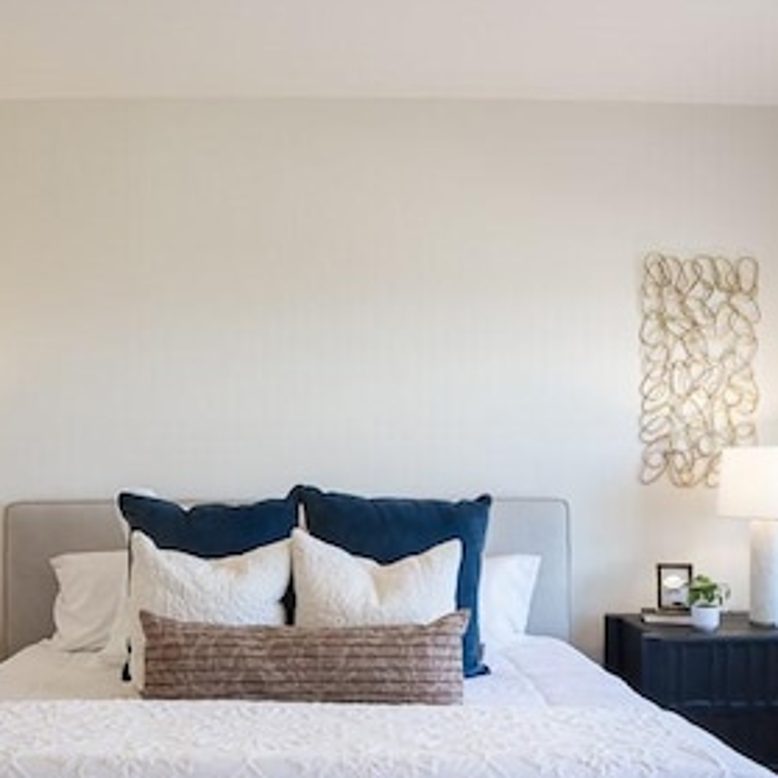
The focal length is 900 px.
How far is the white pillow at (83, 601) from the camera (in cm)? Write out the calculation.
Edges: (88, 551), (88, 652)
Physical span ≈ 35.2 cm
Span in pixels = 652 − 551 = 101 px
Distance from the camera = focal length × physical span / span in pixels = 900 × 35.2 / 101 = 313.7 cm
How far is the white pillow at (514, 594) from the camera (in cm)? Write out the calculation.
Edges: (513, 553), (505, 642)
Physical span ≈ 31.9 cm
Span in pixels = √((513 − 505)² + (642 − 553)²) = 89 px
Distance from the camera = focal length × physical span / span in pixels = 900 × 31.9 / 89 = 322.6 cm
